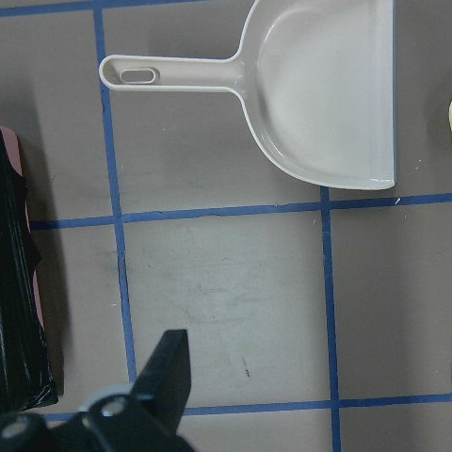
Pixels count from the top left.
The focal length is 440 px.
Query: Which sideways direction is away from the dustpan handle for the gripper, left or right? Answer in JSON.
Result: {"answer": "right"}
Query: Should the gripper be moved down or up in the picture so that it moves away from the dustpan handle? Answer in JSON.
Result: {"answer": "down"}
